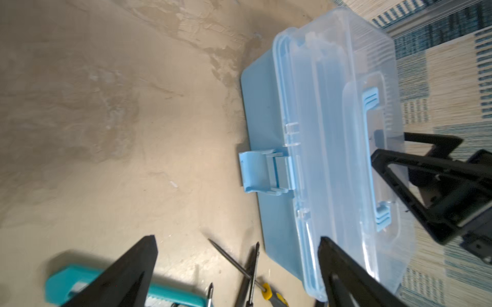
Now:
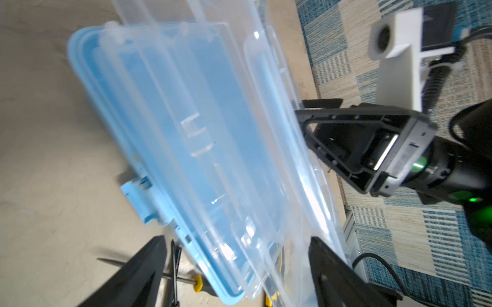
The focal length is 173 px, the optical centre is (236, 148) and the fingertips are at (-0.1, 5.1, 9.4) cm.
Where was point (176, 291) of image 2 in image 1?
[252, 291]
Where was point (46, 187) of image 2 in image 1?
[186, 168]
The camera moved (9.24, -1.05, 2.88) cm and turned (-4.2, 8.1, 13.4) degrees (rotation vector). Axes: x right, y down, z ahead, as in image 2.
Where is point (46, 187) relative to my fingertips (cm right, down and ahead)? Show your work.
Match in image 1: (186, 168)
Lens distortion: small
With the camera's turn undone = (186, 168) rotated by (4.2, -8.1, -13.4) degrees = (164, 170)
Shift in x = 164 - 46 = 118 px
Pixels from centre = 164 - 236 = -72 px
Depth = (focal length * move right - pixels from centre * move ahead) / shift = (173 * 9.24 - (-72) * 2.88) / 118 = (1598.52 - (-207.36)) / 118 = 1805.88 / 118 = 15.3 cm
Right of the camera ~ -16.9 cm
Down from the camera ~ 3.3 cm
Offset = (right, down, depth) - fingertips = (-16.9, 3.3, 15.3) - (-0.1, 5.1, 9.4) = (-16.8, -1.8, 5.9) cm
Between the fingers? no
